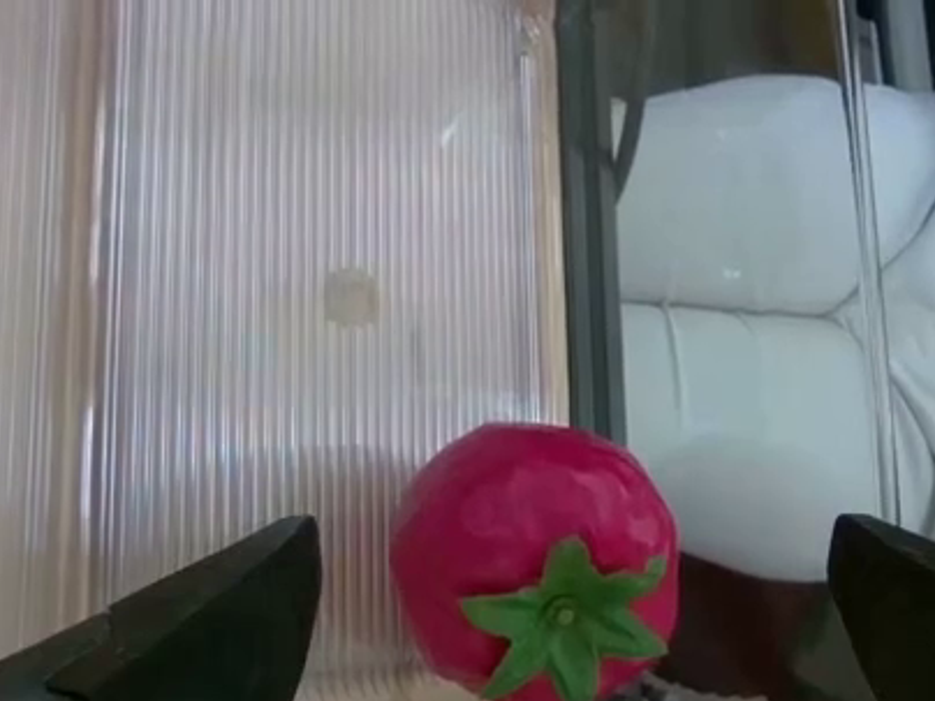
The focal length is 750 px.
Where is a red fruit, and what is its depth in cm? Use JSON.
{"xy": [533, 540], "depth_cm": 14.2}
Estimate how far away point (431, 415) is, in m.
0.209
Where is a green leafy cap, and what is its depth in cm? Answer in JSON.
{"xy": [570, 623], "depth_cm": 14.5}
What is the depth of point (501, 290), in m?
0.223
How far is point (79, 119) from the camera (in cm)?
17.1
